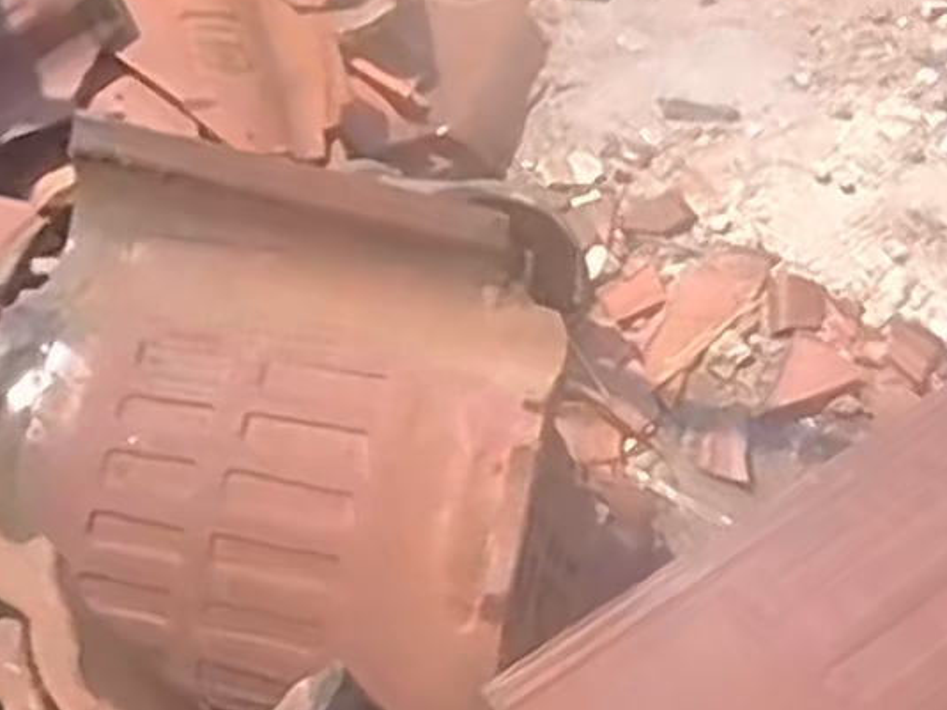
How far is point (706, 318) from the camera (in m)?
1.57
